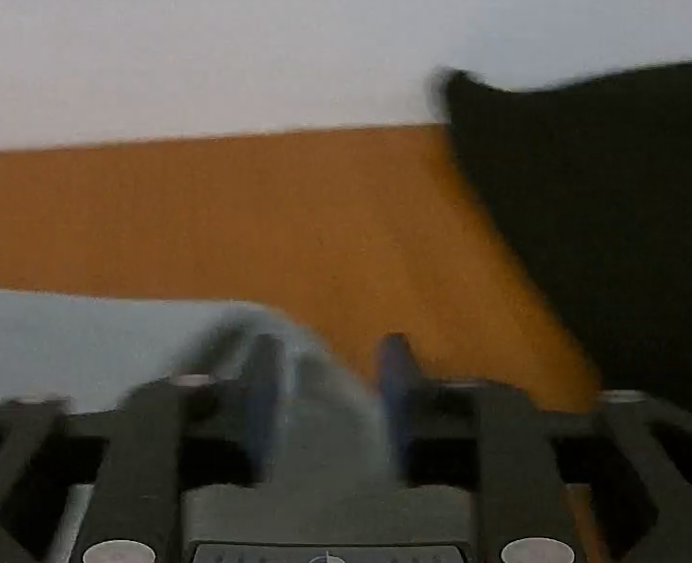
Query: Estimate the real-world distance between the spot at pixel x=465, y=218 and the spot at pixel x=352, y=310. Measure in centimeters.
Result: 6.1 cm
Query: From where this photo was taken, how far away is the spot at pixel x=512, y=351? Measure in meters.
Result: 0.196 m
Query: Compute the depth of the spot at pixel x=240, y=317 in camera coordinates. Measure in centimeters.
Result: 15.3 cm
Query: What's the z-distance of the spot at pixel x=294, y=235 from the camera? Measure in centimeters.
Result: 23.5 cm
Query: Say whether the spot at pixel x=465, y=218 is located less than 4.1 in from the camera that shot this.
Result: no
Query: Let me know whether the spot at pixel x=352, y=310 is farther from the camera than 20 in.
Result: no
